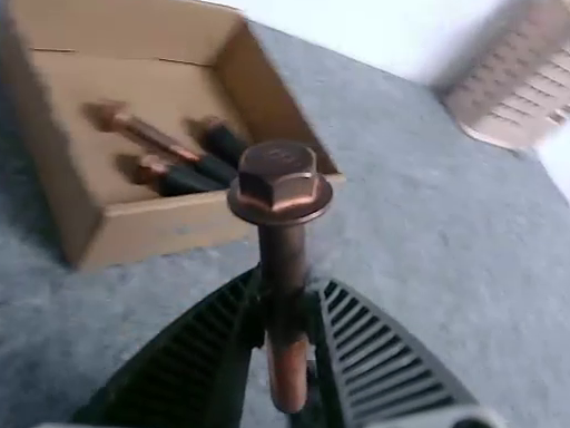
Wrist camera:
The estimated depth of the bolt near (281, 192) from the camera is 9.9 centimeters.
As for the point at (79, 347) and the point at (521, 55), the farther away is the point at (521, 55).
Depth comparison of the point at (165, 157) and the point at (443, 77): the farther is the point at (443, 77).
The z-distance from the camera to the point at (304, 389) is 13.0 centimeters.
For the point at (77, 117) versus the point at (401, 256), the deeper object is the point at (401, 256).
